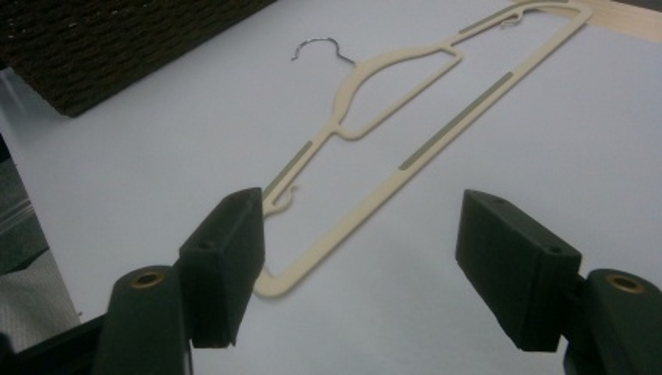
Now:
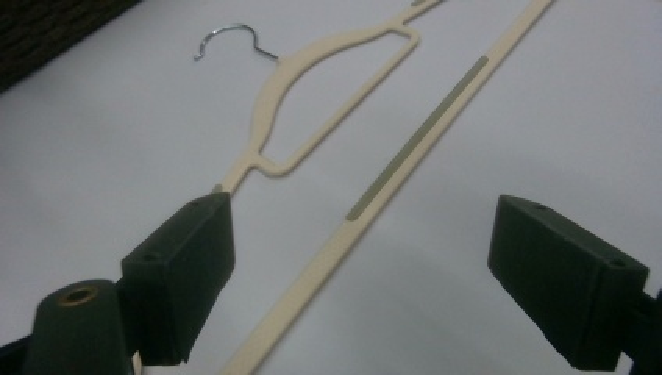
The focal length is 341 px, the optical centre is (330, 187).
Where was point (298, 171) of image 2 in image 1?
[366, 137]
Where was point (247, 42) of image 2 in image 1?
[331, 51]
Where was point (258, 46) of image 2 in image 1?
[340, 53]
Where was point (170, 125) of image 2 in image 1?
[274, 102]
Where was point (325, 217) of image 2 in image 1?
[384, 167]
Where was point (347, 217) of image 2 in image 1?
[399, 168]
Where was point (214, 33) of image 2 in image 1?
[308, 41]
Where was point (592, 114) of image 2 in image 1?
[586, 117]
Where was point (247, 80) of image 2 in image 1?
[331, 76]
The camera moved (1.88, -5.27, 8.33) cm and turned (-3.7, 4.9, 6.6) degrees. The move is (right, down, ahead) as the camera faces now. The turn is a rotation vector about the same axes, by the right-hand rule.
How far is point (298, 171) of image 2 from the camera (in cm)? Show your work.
In image 1: (366, 137)
Lens distortion: small
Corrected for the turn = (366, 137) rotated by (3.7, -4.9, -6.6) degrees = (330, 112)
Parallax in y = 112 − 171 = -59 px
Pixels from centre = 112 − 187 = -75 px
Depth = (focal length × move down − pixels from centre × move ahead) / parallax = (341 × (-5.27) − (-75) × 8.33) / (-59) = (-1797.07 − (-624.75)) / (-59) = -1172.32 / (-59) = 19.9 cm
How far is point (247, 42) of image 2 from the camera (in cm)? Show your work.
In image 1: (331, 51)
Lens distortion: small
Corrected for the turn = (331, 51) rotated by (3.7, -4.9, -6.6) degrees = (284, 26)
Parallax in x = 284 − 247 = 37 px
Pixels from centre = 284 − 330 = -46 px
Depth = (focal length × move right − pixels from centre × move ahead) / parallax = (341 × 1.88 − (-46) × 8.33) / 37 = (641.08 − (-383.18)) / 37 = 1024.26 / 37 = 27.7 cm
